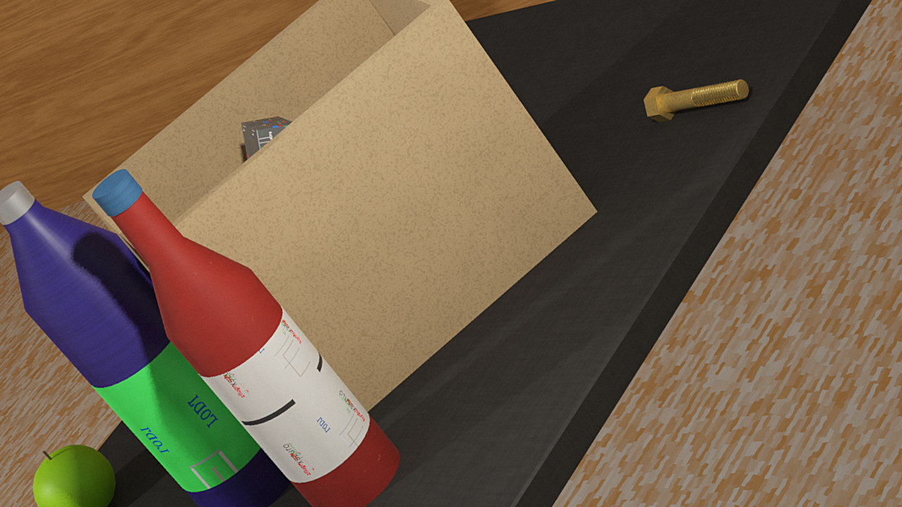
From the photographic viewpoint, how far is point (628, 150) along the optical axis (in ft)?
5.47

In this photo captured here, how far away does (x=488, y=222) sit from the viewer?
1.58 metres

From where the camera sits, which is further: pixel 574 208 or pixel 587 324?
pixel 574 208

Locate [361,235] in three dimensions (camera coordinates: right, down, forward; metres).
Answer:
(-0.069, -0.014, 1.543)

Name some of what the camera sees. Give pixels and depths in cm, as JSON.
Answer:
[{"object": "bolt", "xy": [708, 95], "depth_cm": 162.3}]

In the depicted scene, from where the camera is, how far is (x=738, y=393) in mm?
2969

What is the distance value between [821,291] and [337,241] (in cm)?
164.2

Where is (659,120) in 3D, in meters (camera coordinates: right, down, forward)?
(0.172, -0.110, 1.671)

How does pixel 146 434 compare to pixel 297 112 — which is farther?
pixel 297 112

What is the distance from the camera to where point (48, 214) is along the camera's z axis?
1.47 metres

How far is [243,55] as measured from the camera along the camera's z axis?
477.0 centimetres

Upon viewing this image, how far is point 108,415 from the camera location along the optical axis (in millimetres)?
4192

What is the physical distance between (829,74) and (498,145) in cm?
208.5

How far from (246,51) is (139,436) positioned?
3285 mm

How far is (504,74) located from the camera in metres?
1.94

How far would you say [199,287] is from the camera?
1.40 metres

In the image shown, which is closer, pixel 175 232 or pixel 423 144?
pixel 175 232

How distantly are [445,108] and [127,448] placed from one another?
1.522 feet
